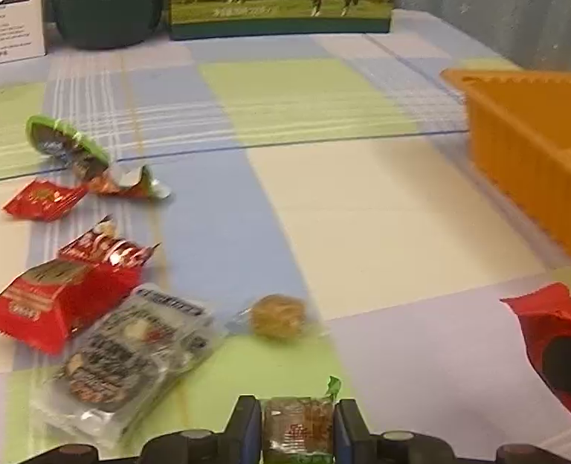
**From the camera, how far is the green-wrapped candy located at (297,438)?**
5.2 in

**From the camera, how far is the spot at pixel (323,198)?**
13.8 in

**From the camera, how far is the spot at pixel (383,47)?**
24.3 in

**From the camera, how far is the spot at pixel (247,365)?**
9.5 in

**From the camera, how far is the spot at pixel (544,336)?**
7.0 in

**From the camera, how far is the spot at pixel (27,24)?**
20.9 in

